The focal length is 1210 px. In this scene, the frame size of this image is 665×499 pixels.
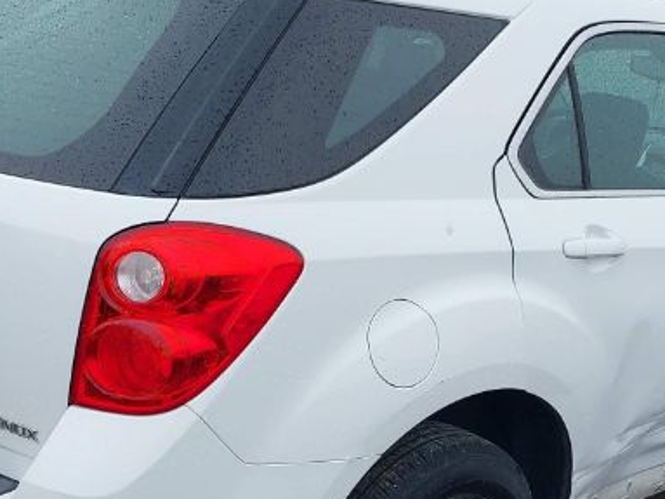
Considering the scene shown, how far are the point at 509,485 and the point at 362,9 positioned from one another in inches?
44.1

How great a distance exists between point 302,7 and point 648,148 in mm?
1154

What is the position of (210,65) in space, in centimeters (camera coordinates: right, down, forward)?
(-24, -36, 240)

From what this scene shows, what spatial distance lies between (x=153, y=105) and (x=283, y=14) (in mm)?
329

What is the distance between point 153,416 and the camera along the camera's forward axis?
2201 mm

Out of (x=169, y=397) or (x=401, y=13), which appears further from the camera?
(x=401, y=13)

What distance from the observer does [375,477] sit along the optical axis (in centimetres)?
249

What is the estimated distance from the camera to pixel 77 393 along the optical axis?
225cm

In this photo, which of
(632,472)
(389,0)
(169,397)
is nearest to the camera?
(169,397)

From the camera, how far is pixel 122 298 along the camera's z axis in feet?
7.30

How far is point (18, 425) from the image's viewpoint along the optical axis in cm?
233

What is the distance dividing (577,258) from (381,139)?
0.61 metres

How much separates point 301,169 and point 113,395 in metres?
0.57

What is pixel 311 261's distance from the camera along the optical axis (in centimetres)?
230

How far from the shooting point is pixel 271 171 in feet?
7.69

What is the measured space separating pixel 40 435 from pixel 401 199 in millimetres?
857

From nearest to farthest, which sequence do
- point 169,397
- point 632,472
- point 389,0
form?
point 169,397, point 389,0, point 632,472

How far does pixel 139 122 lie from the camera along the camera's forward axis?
2.37m

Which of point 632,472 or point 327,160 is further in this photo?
point 632,472

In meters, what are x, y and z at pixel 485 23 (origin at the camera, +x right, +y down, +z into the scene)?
(0.35, -0.51, 2.76)

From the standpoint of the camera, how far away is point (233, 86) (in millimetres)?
2375

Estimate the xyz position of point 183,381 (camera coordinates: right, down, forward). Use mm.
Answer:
(-272, 242, 2206)

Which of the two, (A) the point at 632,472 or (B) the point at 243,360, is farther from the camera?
(A) the point at 632,472
